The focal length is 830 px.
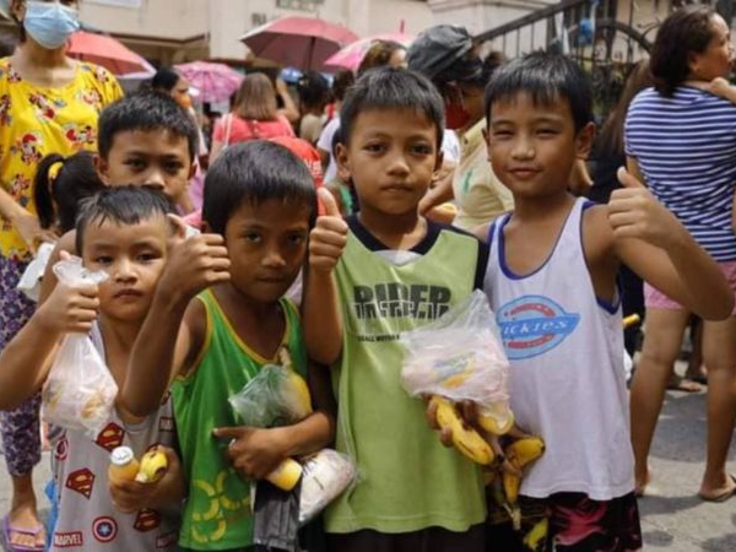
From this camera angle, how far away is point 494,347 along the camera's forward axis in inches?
73.3

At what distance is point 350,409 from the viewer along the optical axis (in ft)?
6.38

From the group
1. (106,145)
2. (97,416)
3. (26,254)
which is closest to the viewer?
(97,416)

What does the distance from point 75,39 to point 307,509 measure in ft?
29.8

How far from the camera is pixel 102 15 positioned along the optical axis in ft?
66.0

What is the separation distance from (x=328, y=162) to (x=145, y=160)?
317 cm

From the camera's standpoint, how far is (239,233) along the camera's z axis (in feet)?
6.22

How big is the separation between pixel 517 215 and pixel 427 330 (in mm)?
456

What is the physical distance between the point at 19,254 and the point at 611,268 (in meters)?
2.25

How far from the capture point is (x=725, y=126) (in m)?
3.54

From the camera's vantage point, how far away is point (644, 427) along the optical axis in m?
3.55

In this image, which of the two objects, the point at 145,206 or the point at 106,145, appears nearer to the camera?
the point at 145,206

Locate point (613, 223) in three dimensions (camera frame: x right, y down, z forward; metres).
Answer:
(0.53, -0.11, 1.78)

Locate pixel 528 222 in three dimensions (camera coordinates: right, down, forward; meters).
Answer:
(0.41, -0.14, 2.11)

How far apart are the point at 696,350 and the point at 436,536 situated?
14.5 ft

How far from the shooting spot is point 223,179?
1.93m

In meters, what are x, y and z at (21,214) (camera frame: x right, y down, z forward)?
(-1.24, -0.22, 2.96)

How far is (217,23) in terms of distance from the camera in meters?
20.1

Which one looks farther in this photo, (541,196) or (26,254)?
(26,254)

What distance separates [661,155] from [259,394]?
2.56 meters

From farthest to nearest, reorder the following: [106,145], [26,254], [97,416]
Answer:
[26,254]
[106,145]
[97,416]

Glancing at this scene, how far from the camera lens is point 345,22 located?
21.3 m

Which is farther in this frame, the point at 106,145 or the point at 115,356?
the point at 106,145
